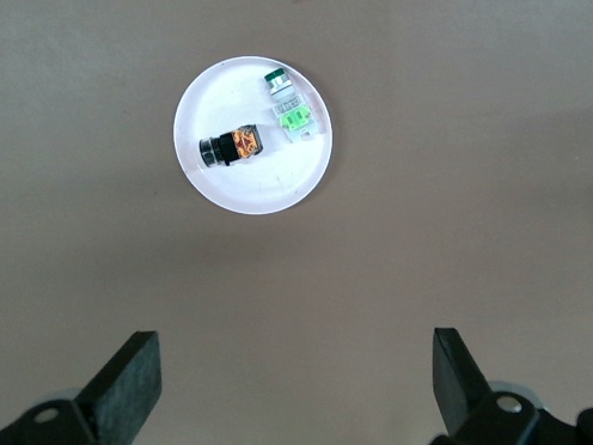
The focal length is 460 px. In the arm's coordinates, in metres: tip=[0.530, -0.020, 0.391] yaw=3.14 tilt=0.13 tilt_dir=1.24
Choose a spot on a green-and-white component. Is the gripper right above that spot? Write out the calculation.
Green-and-white component: at (288, 108)
Spot straight below the gripper: (333, 147)
Error right in the picture ≈ -0.048 m
Error up in the picture ≈ 0.051 m
Picture right, in the arm's axes = (cos(yaw), sin(yaw)) = (cos(3.14), sin(3.14)) = (-1.000, 0.002)
Picture up, in the arm's axes = (-sin(yaw), cos(yaw)) = (-0.002, -1.000)
Move = error right × picture right + error up × picture up = -0.048 × (-1.000, 0.002) + 0.051 × (-0.002, -1.000) = (0.048, -0.051) m
Goal = tip + move = (0.530, -0.020) + (0.048, -0.051) = (0.578, -0.071) m
Length of the move = √(0.048² + (-0.051)²) = 0.070 m
Lined up (within 0.02 m)? 0.070 ≥ 0.02, so no
